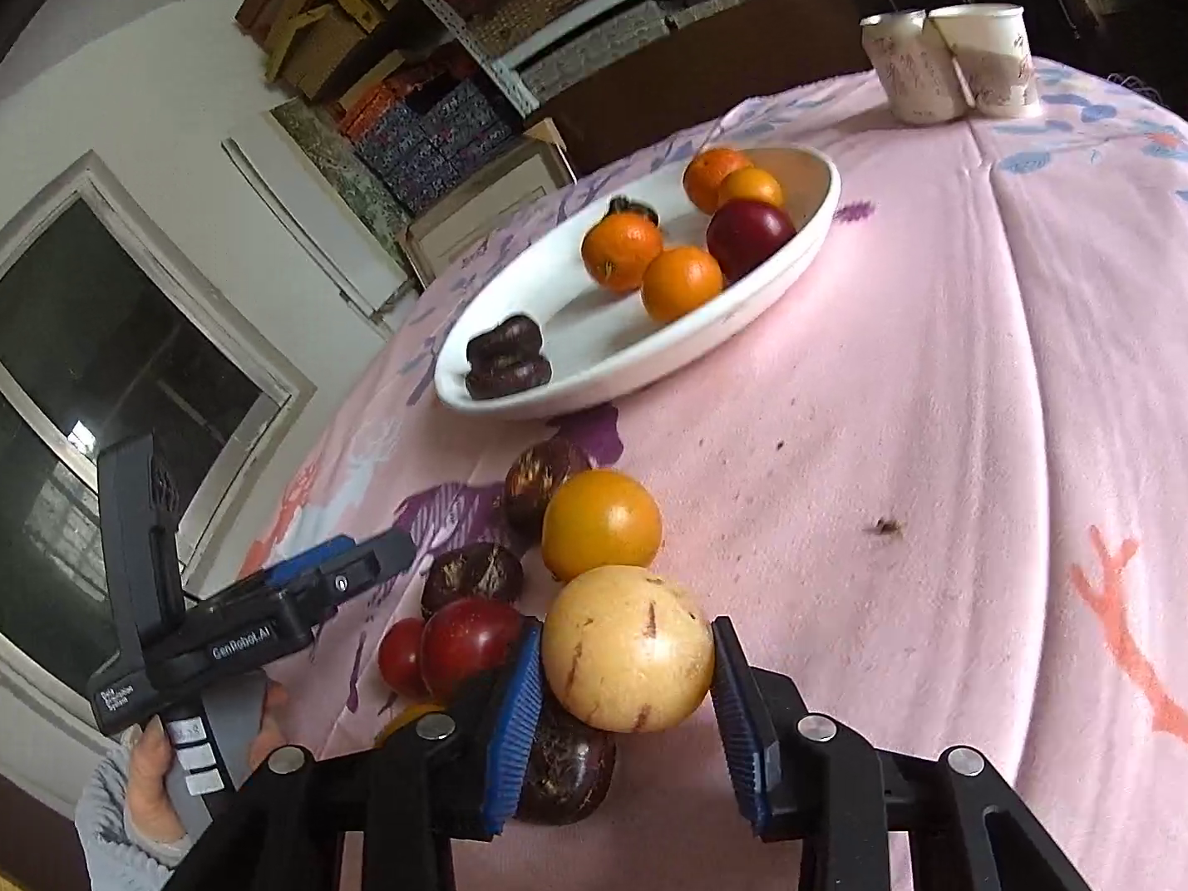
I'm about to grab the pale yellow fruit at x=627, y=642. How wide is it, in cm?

My estimate is 3.7 centimeters.

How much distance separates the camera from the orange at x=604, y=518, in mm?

Estimated at 146 millimeters.

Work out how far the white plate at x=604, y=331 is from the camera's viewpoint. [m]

Close to 0.262 meters.

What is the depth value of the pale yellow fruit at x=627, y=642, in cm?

9.9 centimeters, roughly.

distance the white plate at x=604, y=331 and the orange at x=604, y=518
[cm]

approx 15.0 centimeters

